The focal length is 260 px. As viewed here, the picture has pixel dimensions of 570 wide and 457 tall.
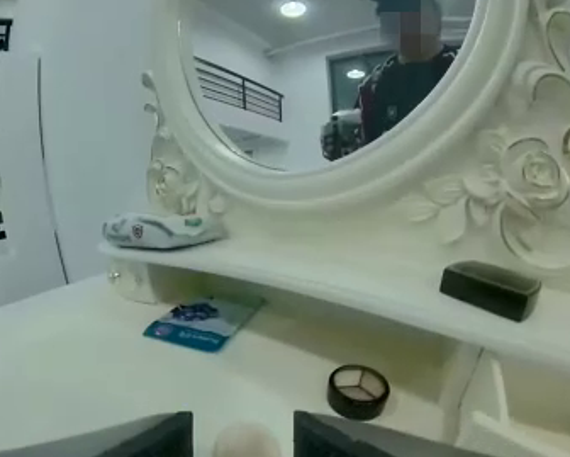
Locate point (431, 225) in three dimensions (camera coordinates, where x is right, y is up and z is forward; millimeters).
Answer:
(149, 8, 254)

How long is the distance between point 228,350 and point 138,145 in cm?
165.8

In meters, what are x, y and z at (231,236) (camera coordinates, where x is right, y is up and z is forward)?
(-0.083, -0.012, 0.396)

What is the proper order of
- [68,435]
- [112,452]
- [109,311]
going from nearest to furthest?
[112,452], [68,435], [109,311]

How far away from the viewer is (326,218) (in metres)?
0.309

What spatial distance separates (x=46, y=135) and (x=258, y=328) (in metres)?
1.619

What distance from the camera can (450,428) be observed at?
0.140m

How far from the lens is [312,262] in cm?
26.5

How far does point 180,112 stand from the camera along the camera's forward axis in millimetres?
402

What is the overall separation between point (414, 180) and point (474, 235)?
0.254ft

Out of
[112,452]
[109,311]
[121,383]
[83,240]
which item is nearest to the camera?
[112,452]

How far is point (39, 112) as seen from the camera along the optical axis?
102.0cm

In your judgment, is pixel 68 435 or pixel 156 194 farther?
pixel 156 194

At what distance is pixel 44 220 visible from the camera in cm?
106.0

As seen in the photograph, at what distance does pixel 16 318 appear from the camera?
273 millimetres

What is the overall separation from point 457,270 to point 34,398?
37.5 centimetres

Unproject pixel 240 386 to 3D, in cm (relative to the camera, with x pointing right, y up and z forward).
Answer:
(-3.6, -13.5, 19.0)

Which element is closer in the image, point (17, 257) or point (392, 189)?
point (392, 189)

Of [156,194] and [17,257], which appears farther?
[17,257]

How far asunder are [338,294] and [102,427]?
0.211 meters

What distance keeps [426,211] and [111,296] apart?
48.6 centimetres

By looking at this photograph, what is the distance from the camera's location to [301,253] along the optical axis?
1.004 feet

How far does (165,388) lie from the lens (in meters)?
0.178
